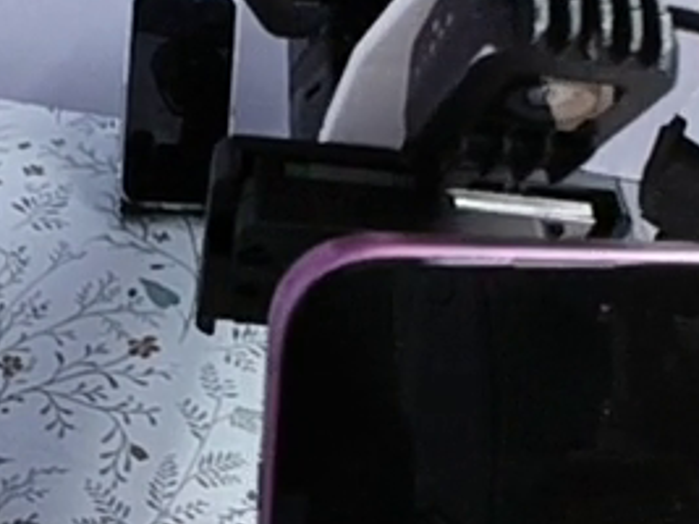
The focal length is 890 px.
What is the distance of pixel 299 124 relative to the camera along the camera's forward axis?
24.3 cm

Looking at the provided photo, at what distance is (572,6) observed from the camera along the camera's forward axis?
12.2 centimetres

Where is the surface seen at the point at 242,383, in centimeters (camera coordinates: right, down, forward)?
(-5.8, 6.6, 47.9)

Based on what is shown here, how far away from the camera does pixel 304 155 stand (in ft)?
0.62

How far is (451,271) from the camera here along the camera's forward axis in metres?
0.10

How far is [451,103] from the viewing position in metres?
0.14

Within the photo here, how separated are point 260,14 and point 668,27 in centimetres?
14.7

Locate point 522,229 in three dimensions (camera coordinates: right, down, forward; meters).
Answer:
(0.039, -0.007, 0.199)

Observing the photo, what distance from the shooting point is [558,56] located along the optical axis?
0.408 feet

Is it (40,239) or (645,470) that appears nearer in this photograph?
(645,470)

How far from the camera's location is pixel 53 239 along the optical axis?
0.56 m

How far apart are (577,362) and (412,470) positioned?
0.99 inches

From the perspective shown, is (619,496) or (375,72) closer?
(619,496)

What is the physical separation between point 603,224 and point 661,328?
10.1 cm

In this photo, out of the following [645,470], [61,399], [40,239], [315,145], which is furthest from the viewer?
[40,239]

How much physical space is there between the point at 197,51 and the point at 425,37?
0.45 metres

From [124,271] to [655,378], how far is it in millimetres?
462

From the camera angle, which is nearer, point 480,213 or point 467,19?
point 467,19

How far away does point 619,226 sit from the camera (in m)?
0.21

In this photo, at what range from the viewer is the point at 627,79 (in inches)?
5.16

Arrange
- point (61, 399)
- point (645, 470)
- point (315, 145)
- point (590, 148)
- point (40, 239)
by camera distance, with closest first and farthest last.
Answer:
point (645, 470), point (590, 148), point (315, 145), point (61, 399), point (40, 239)

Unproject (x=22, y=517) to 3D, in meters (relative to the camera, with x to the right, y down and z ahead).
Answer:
(-0.149, 0.118, 0.379)

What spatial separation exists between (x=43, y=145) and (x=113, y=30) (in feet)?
0.42
